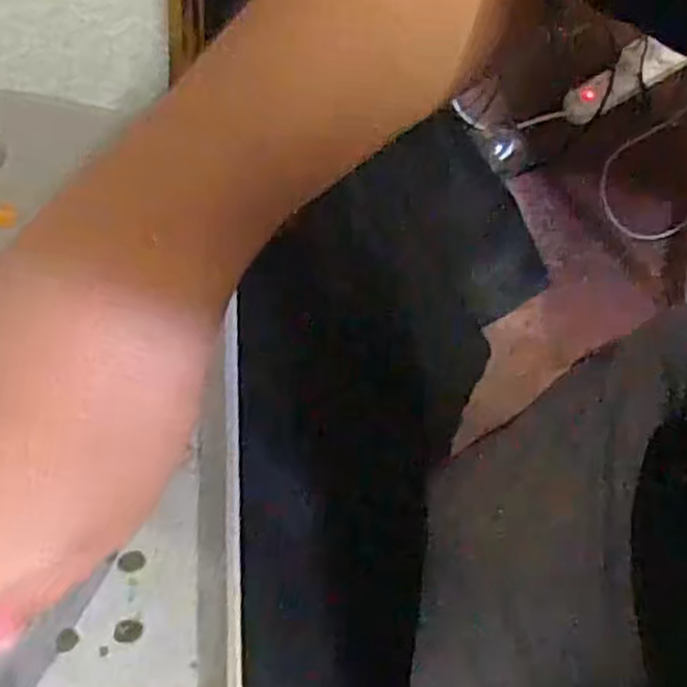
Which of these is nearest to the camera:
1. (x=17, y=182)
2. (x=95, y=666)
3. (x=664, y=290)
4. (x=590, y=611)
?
(x=95, y=666)

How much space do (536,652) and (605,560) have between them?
0.058m

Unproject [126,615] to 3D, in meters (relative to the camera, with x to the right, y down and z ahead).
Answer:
(-0.068, 0.086, 0.278)

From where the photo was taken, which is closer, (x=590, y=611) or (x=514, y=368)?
(x=590, y=611)

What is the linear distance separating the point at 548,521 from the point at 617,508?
3.8cm

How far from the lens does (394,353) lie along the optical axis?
105.7 cm

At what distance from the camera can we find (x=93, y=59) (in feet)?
1.216

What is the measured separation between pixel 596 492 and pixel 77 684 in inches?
10.71

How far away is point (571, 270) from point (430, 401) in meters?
0.263

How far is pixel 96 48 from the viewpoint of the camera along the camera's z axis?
1.221 ft

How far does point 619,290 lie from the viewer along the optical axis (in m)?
1.071

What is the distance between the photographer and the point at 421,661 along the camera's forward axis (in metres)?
0.429

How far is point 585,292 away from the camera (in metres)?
1.067

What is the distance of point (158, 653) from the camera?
0.271 meters

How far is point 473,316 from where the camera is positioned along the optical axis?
1067mm

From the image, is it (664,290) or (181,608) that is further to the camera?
(664,290)

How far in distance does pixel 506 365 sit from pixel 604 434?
62.4 cm

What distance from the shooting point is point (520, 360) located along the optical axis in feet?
3.478

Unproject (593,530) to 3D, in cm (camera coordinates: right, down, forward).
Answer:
(13.5, 9.9, 42.9)

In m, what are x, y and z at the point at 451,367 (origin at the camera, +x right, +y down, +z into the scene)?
(0.146, 0.030, 1.061)

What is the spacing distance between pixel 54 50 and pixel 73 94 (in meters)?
0.028

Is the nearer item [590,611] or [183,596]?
[183,596]

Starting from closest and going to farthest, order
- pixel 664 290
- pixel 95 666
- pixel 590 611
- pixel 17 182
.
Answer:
pixel 95 666 → pixel 17 182 → pixel 590 611 → pixel 664 290
